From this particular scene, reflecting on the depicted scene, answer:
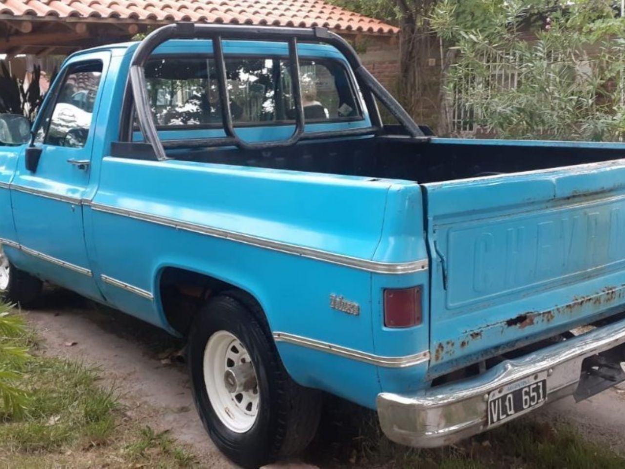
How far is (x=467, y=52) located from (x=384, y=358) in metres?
5.48

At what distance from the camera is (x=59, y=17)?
7785mm

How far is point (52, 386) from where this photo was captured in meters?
4.11

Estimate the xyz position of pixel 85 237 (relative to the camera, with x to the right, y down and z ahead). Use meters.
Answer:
(-1.33, 0.02, 4.11)

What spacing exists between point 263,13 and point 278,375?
28.0ft

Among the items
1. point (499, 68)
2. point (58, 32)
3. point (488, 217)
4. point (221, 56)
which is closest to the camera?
point (488, 217)

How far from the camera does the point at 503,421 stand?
8.40ft

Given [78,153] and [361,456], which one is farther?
[78,153]

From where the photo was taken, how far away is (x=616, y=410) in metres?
3.96

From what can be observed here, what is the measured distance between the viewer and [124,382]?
14.1 ft

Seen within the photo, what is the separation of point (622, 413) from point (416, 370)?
6.91ft

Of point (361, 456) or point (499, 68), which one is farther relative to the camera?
point (499, 68)

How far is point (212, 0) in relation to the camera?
35.2 feet

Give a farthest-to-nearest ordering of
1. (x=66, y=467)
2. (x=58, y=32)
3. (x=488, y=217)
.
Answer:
(x=58, y=32)
(x=66, y=467)
(x=488, y=217)

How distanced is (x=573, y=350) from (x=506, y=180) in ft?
2.50

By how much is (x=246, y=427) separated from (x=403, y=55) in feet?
29.4

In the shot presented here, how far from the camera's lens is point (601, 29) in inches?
258

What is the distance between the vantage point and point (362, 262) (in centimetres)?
240

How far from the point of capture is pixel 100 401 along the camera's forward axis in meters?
3.80

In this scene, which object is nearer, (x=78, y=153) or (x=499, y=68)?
(x=78, y=153)

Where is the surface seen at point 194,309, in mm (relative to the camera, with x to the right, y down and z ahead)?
(-629, 401, 3725)

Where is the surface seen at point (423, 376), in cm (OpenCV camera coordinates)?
(39, 50, 245)

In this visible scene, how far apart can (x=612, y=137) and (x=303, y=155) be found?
3305 mm
